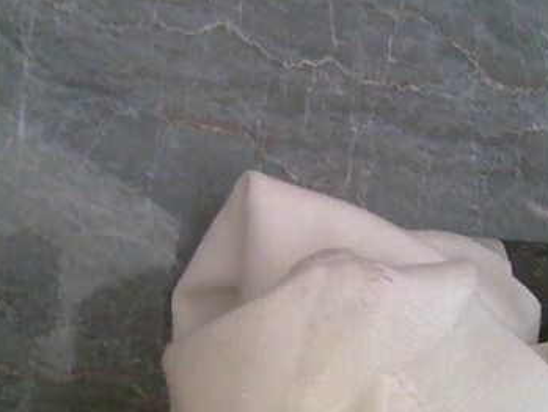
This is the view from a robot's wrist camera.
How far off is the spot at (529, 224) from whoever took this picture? around 17.2 centimetres
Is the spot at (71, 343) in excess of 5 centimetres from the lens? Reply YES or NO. YES
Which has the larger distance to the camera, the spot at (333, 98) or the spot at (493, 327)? the spot at (333, 98)
